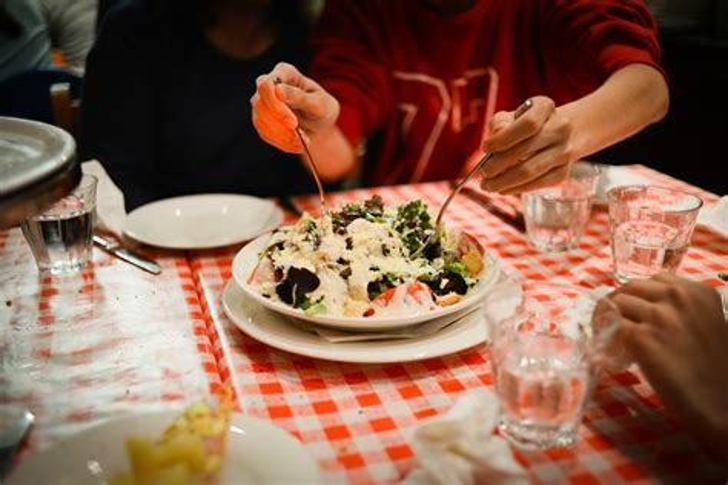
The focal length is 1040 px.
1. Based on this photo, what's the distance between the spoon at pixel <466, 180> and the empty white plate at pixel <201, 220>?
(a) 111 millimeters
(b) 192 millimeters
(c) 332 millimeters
c
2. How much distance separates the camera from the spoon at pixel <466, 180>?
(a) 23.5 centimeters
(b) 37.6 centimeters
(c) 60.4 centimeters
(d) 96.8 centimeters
d
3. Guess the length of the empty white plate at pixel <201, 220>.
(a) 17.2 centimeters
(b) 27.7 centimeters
a
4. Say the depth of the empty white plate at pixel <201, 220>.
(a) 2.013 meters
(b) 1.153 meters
b
